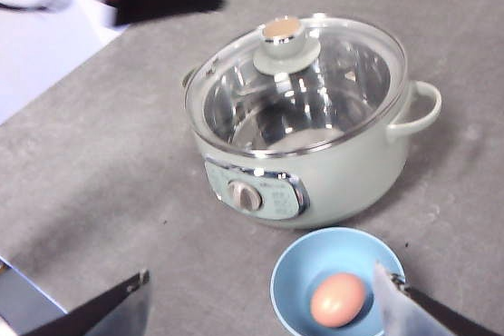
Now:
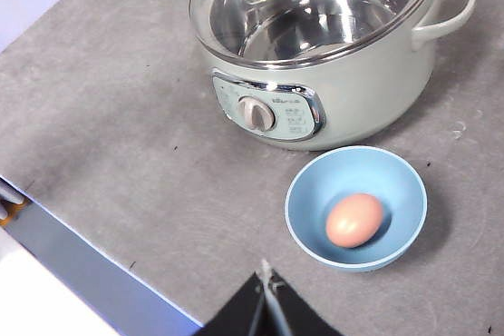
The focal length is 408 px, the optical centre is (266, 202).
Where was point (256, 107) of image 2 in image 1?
[244, 190]
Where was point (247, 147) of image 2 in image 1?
[234, 223]
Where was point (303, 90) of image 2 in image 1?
[288, 176]
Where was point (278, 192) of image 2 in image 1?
[264, 268]
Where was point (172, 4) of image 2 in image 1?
[168, 88]
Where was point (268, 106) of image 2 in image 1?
[256, 189]
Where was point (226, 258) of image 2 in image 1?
out of view
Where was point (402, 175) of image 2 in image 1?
[381, 256]
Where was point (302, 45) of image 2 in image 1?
[287, 131]
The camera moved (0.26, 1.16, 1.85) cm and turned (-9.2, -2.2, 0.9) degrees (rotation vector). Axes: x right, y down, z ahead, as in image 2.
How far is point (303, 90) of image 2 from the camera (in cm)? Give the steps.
In image 1: (288, 176)
Lens distortion: small
Corrected for the turn = (288, 176) rotated by (9.2, 2.2, -0.9) degrees = (304, 108)
Parallax in y = 108 - 90 = 18 px
Pixels from centre = 108 - 202 = -94 px
Depth = (focal length * move down - pixels from centre * move ahead) / parallax = (408 * 1.16 - (-94) * 1.85) / 18 = (473.28 - (-173.9)) / 18 = 647.18 / 18 = 36.0 cm
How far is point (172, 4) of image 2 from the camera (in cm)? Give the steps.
In image 1: (168, 88)
Lens distortion: small
Corrected for the turn = (168, 88) rotated by (9.2, 2.2, -0.9) degrees = (177, 16)
Parallax in y = 16 - 4 = 12 px
Pixels from centre = 16 - 202 = -186 px
Depth = (focal length * move down - pixels from centre * move ahead) / parallax = (408 * 1.16 - (-186) * 1.85) / 12 = (473.28 - (-344.1)) / 12 = 817.38 / 12 = 68.1 cm
